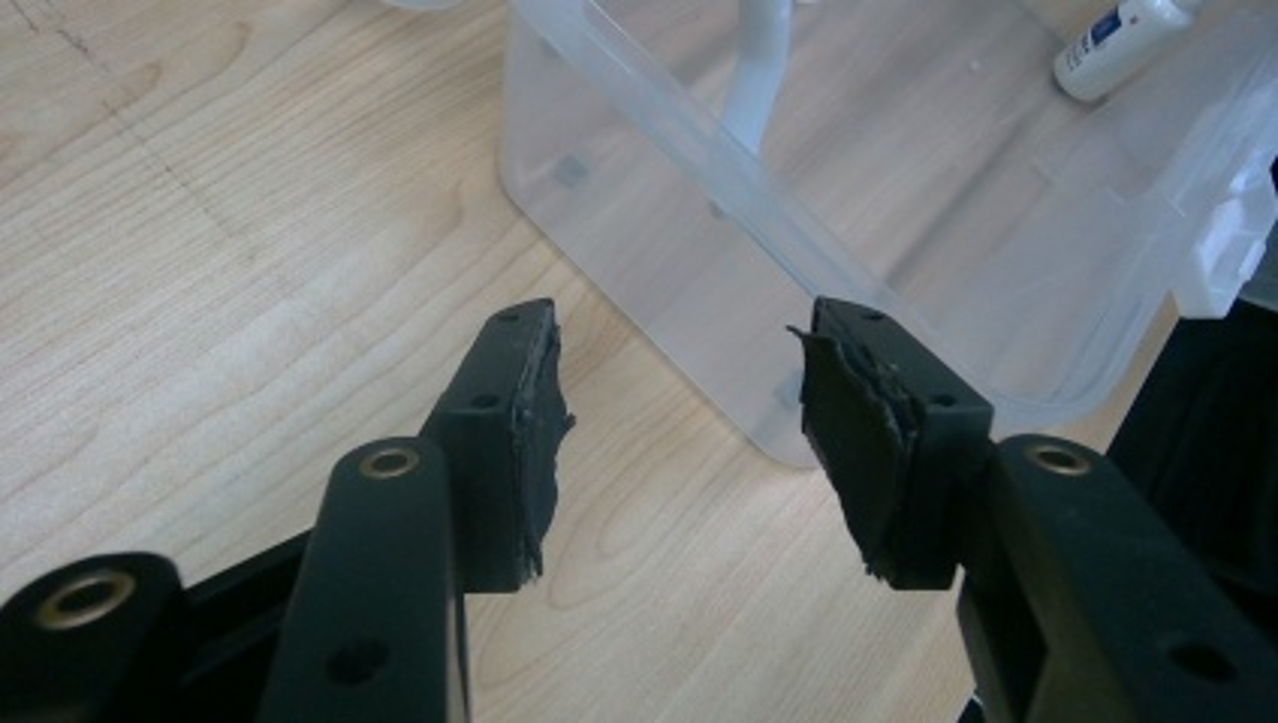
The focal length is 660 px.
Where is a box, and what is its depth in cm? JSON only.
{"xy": [920, 188], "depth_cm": 29.4}
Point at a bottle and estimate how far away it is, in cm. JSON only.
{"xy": [1098, 55], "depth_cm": 31.7}
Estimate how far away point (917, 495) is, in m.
0.080
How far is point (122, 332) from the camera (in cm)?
19.4
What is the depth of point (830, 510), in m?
0.234
